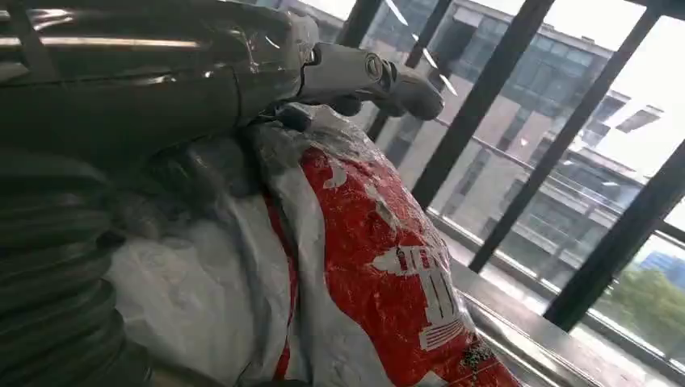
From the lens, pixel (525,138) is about 2.25 meters away.
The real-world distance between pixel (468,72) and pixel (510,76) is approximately 0.28 meters.
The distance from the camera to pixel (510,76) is 2.24 meters.
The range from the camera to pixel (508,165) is 2.31 meters.
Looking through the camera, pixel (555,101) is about 2.15 meters away.
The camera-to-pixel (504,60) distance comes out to 2.22 meters.
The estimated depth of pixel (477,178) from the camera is 2.41 meters.
